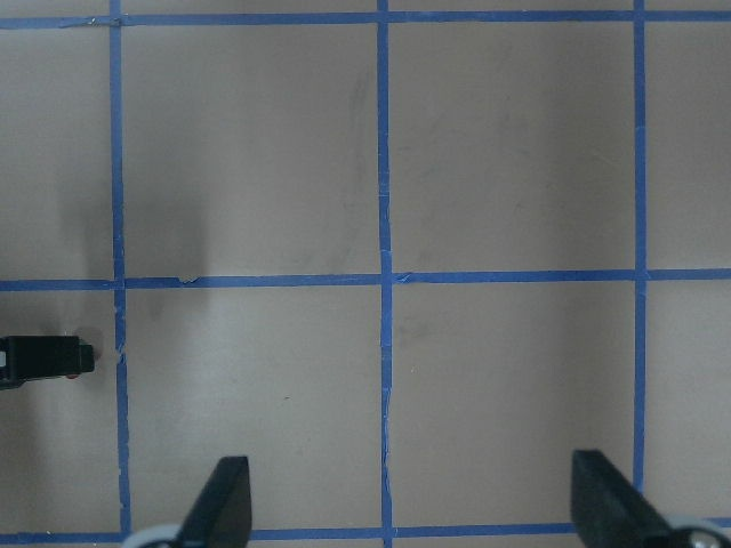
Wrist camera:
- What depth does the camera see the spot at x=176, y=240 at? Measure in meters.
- roughly 0.486 meters
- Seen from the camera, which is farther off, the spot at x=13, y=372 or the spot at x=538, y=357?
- the spot at x=538, y=357
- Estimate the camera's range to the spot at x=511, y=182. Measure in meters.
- roughly 0.490 meters
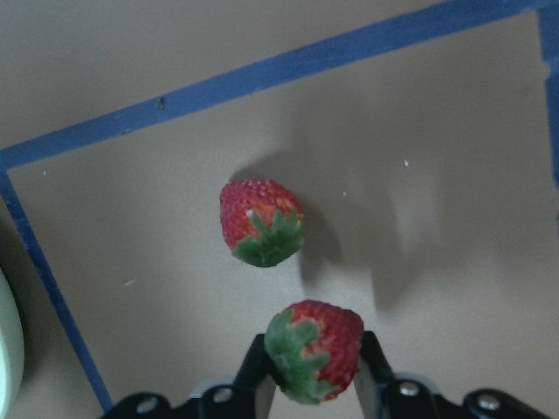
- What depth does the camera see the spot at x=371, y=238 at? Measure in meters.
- roughly 0.159 meters
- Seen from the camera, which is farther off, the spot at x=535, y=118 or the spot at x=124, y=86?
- the spot at x=124, y=86
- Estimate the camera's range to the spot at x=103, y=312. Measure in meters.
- roughly 0.209 meters
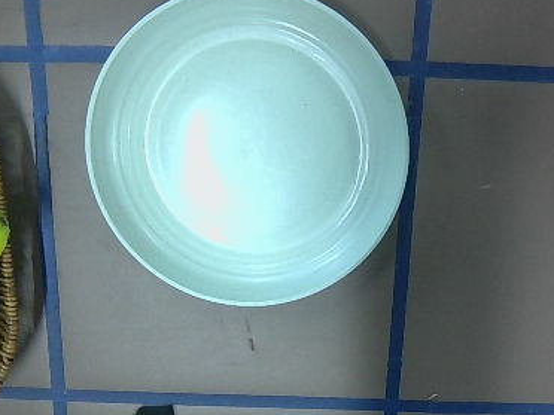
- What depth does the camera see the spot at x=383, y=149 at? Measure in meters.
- roughly 0.435 meters
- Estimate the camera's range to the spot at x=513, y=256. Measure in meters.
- roughly 0.461 meters
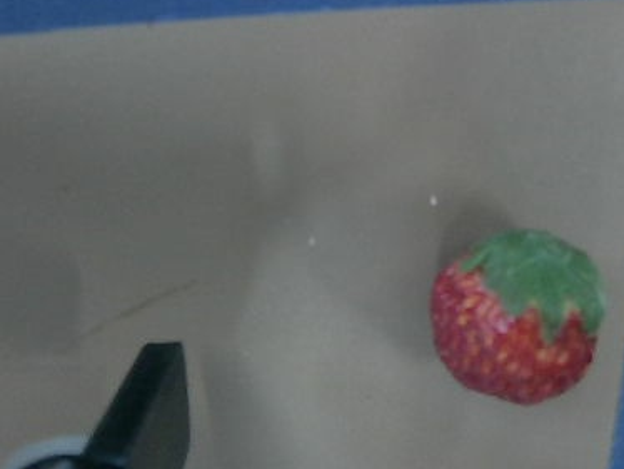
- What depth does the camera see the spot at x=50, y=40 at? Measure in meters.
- roughly 0.134 meters
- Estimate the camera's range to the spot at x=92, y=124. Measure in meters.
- roughly 0.141 meters
